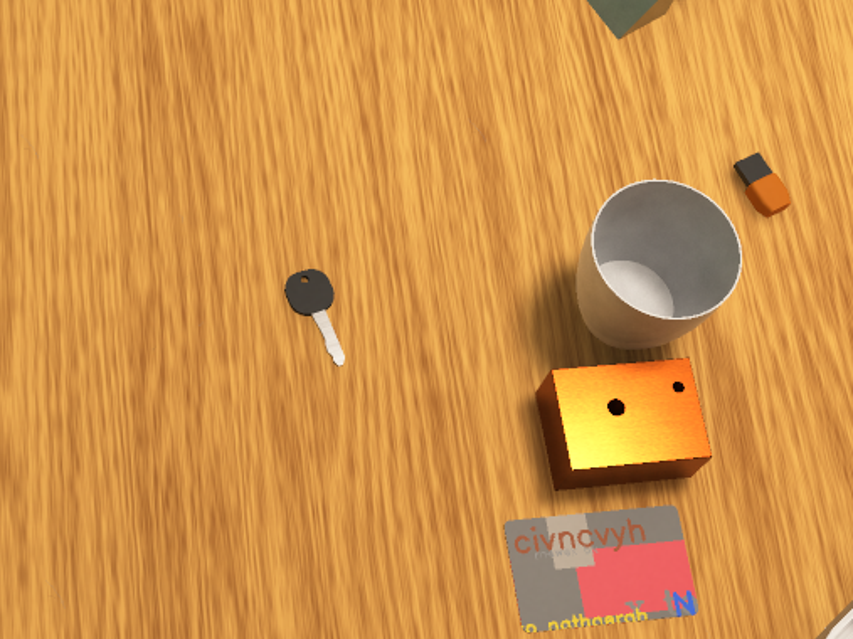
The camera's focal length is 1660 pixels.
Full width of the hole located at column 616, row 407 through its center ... 0.009 m
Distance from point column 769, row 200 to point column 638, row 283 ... 0.086 m
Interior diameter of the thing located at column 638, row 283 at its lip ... 0.070 m
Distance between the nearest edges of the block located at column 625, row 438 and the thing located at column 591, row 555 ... 0.013 m
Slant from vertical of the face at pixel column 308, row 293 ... 90°
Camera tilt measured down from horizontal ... 64°
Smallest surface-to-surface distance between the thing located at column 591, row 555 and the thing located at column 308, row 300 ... 0.108 m
